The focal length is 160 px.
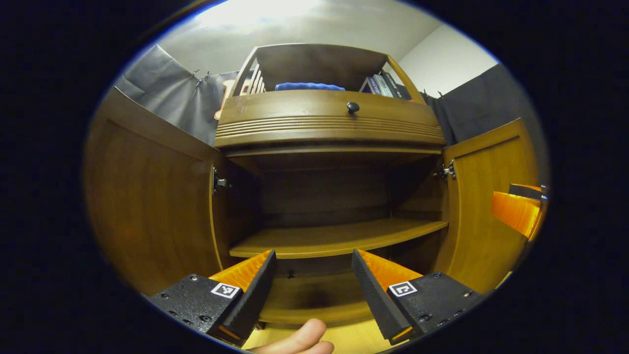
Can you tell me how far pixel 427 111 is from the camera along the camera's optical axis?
0.285 metres

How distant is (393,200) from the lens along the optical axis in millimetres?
545

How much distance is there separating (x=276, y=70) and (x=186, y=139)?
0.579 metres

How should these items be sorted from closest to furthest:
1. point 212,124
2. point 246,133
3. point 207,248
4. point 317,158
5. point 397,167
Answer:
point 207,248 → point 246,133 → point 317,158 → point 397,167 → point 212,124

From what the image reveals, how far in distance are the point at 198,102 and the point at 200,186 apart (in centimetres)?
76.1

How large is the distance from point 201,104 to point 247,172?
61.3 centimetres

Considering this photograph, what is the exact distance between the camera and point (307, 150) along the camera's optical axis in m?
0.265

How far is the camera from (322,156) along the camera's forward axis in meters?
0.309

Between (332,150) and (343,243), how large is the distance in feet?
0.679

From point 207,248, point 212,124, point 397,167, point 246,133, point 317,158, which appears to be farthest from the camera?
point 212,124

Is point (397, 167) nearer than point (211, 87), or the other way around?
point (397, 167)

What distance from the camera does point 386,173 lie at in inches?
22.19

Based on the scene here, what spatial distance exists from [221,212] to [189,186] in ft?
0.318

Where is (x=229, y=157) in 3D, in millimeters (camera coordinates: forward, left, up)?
(267, 160, 47)

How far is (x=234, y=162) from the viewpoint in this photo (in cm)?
30.9

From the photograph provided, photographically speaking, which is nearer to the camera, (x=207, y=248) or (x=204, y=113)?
(x=207, y=248)

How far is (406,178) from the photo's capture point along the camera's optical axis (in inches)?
17.92

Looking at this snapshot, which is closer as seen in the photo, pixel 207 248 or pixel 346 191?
pixel 207 248

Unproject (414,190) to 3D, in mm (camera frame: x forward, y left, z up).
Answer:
(413, -313, -40)

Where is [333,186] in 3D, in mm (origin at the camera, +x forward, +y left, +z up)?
(560, -71, -28)

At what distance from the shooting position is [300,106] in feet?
0.862

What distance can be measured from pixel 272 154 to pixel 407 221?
43.1 cm

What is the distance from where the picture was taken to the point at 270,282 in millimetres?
107
